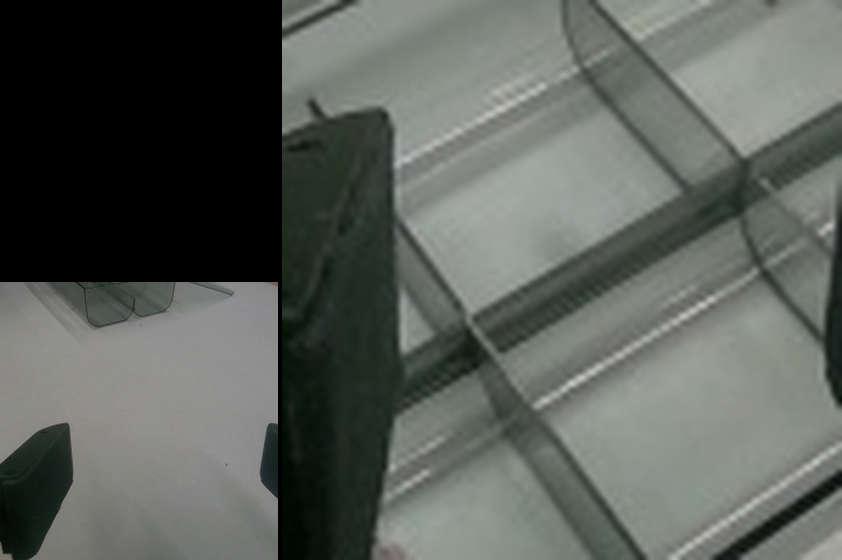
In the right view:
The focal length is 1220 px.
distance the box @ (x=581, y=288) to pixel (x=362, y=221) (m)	0.134
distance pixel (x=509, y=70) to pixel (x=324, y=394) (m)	0.188
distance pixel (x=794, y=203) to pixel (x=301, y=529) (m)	0.171
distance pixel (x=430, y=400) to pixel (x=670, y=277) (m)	0.052
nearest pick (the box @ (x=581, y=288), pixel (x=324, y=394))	pixel (x=324, y=394)
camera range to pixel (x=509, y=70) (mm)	262
